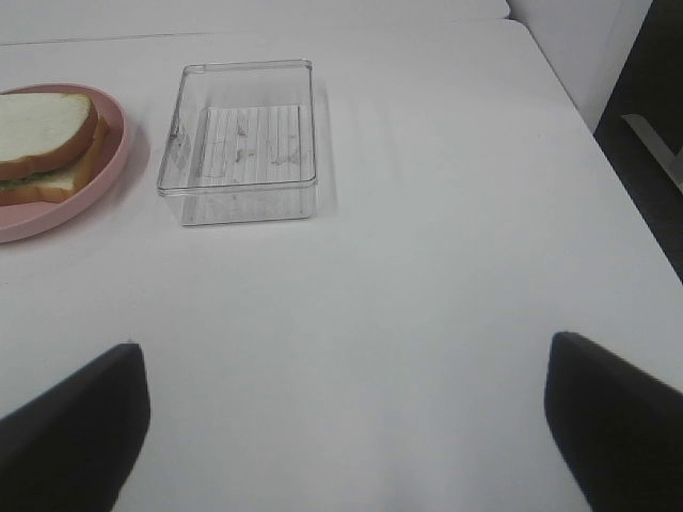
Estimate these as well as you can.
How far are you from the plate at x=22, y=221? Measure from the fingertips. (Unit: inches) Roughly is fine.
About 17 inches.
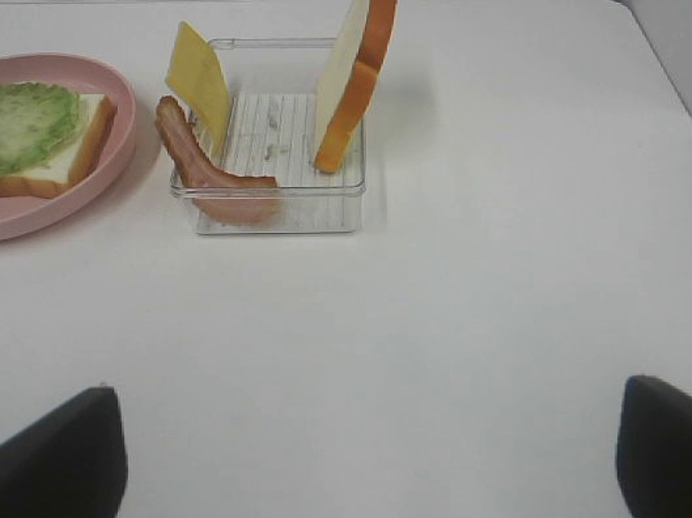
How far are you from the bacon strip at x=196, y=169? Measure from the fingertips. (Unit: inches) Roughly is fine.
About 14 inches.
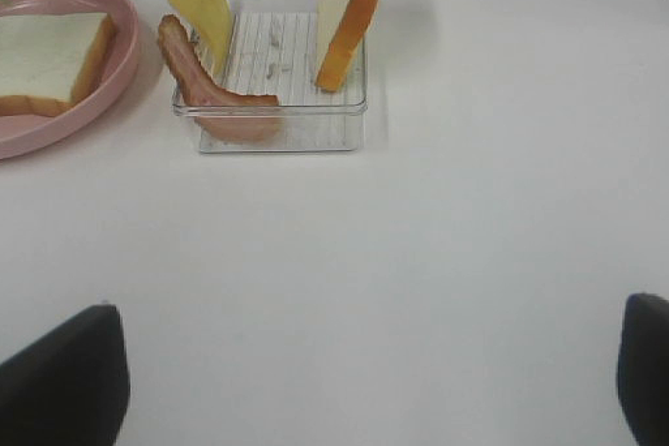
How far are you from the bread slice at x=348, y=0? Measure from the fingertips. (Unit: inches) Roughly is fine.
About 14 inches.
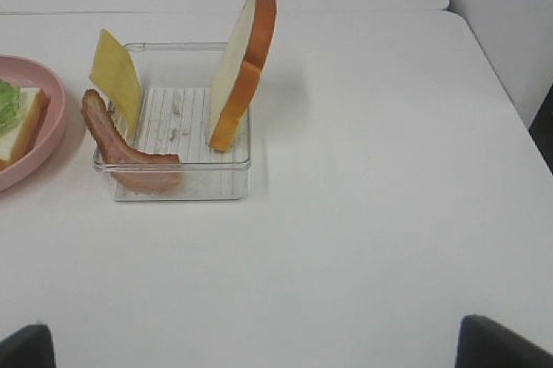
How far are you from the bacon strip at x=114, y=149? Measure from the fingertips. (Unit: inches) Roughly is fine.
About 14 inches.
